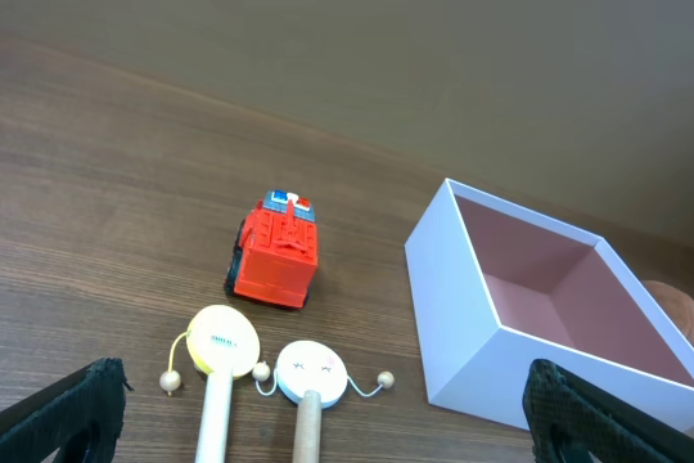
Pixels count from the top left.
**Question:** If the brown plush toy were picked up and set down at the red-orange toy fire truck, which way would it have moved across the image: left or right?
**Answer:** left

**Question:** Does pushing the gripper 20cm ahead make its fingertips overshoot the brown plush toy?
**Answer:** no

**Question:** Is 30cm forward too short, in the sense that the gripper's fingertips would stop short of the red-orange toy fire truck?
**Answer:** no

